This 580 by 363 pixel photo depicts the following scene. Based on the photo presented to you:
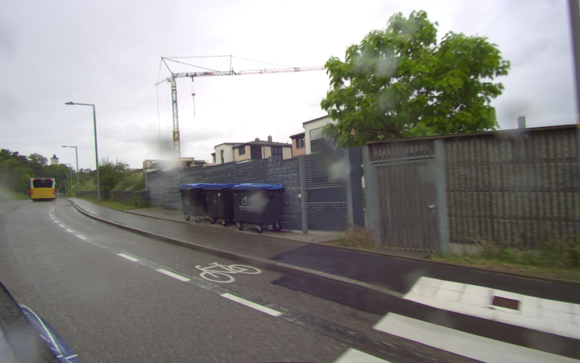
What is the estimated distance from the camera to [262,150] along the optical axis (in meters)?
43.1

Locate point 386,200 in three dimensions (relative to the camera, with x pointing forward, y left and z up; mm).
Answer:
(6933, -2327, -448)

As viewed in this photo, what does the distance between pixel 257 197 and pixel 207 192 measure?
257 centimetres

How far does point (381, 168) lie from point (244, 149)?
36566mm

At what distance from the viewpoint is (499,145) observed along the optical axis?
573cm

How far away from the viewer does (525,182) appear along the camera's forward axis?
5.48 m

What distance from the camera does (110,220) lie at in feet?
45.1

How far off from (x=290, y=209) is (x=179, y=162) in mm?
69764

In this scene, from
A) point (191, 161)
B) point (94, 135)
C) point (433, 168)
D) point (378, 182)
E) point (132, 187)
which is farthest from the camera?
point (191, 161)

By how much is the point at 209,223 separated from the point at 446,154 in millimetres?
7134

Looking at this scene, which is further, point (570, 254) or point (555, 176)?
point (555, 176)

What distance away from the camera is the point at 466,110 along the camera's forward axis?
9486 millimetres

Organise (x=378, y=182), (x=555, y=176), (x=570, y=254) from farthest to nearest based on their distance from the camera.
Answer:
(x=378, y=182)
(x=555, y=176)
(x=570, y=254)

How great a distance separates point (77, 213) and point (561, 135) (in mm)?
24192

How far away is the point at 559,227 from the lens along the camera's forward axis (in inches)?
207

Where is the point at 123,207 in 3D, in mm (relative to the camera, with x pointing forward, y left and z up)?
(20011, 10792, -1747)

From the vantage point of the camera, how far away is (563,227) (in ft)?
17.1

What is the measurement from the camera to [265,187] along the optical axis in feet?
28.4

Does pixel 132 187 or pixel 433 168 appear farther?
pixel 132 187

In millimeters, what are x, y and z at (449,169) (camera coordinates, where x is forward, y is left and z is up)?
(6162, -3364, 222)

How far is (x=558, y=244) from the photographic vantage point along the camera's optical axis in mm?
5079

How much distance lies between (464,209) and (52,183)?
160 feet

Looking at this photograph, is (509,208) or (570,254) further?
(509,208)
